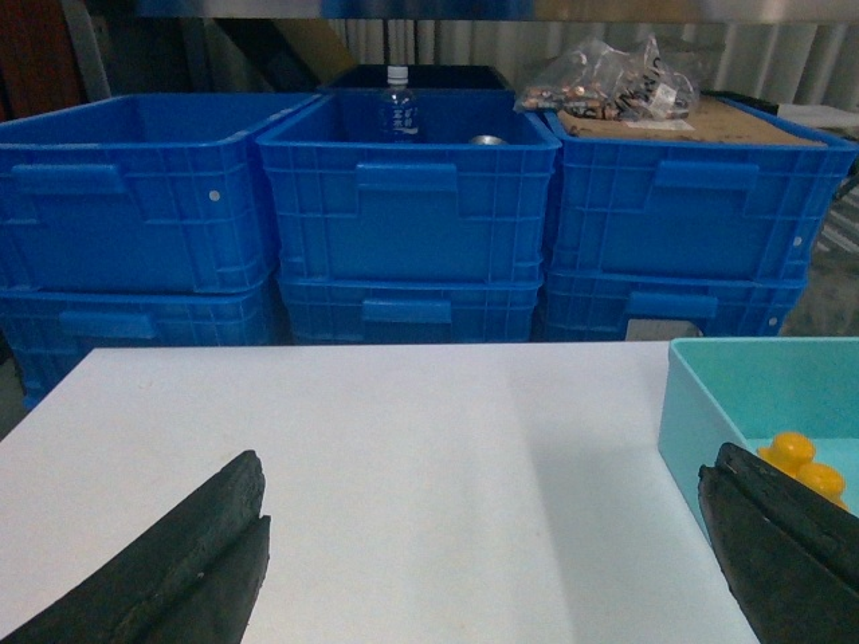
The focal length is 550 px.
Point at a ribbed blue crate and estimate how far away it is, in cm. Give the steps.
Pixel: (446, 208)
Endpoints: (272, 183), (546, 188)
Apparent size = sqrt((546 - 272)^2 + (188 - 183)^2) = 274 px
True size ≈ 28.8 cm
Depth = focal length * true size / apparent size = 550 * 28.8 / 274 = 57.8 cm
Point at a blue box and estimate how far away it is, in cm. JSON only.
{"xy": [708, 211], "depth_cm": 61.1}
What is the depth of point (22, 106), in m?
0.82
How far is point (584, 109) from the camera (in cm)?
74.4
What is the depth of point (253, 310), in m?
0.61
